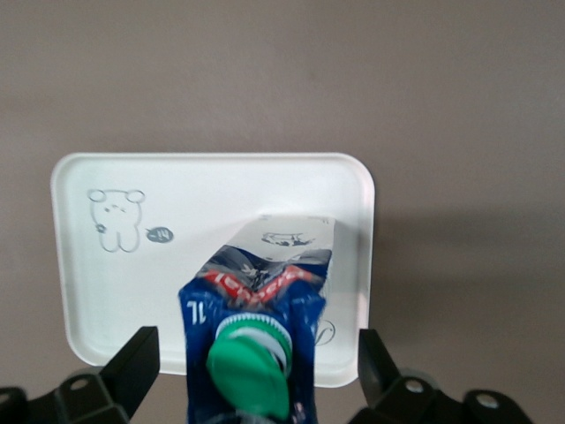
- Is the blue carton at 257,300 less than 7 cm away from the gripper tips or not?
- yes
